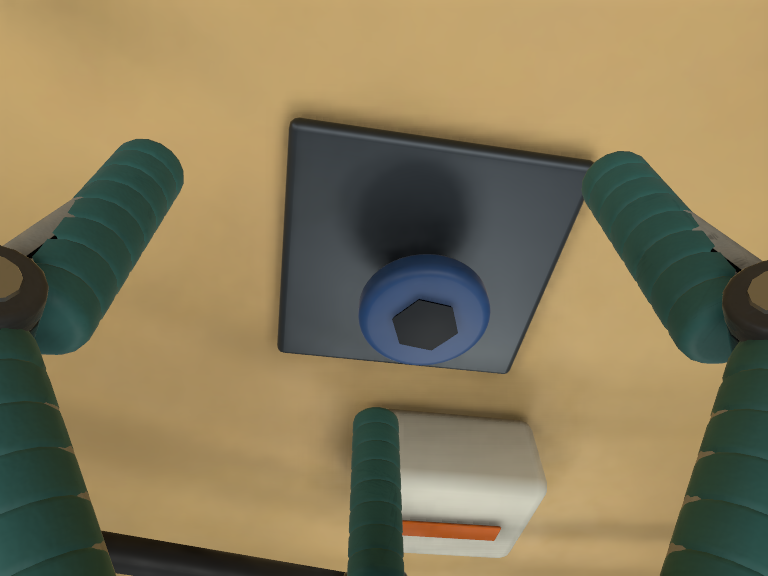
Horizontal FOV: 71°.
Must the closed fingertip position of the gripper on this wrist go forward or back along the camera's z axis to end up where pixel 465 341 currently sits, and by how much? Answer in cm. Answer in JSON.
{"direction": "forward", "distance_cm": 9.6}

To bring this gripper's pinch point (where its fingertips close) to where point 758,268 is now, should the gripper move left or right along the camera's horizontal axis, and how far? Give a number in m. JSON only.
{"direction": "right", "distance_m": 0.052}

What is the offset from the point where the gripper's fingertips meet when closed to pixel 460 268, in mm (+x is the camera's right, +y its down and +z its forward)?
(30, -6, 78)

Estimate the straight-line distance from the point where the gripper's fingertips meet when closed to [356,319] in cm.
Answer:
13.4

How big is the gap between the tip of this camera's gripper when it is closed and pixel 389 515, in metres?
0.060

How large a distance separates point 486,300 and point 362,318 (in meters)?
0.050

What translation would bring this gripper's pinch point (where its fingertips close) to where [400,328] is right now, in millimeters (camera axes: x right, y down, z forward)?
(7, 18, 87)

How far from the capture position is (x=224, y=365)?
29.1 cm

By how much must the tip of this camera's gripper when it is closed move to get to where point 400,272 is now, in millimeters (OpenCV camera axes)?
(7, -4, 75)

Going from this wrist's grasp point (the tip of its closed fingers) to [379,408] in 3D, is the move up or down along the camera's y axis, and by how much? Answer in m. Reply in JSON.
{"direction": "down", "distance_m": 0.038}

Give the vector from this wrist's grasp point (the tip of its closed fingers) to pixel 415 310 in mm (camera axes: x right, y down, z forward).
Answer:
(13, 11, 81)

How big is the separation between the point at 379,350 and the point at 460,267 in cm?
5.0

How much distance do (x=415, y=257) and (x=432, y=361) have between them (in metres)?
0.050

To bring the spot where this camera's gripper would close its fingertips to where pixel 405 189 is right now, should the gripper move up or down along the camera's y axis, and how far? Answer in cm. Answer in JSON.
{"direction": "up", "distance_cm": 3.8}

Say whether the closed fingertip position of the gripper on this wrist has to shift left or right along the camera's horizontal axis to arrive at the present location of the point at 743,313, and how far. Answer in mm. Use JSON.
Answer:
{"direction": "right", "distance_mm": 47}

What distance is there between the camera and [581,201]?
0.225 metres

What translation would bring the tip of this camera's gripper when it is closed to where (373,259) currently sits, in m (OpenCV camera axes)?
(-0.004, -0.011, 0.110)

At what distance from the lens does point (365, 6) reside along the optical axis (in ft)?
0.606

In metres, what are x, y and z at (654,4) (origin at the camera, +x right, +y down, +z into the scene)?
(0.093, -0.097, 0.186)

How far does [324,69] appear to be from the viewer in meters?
0.197
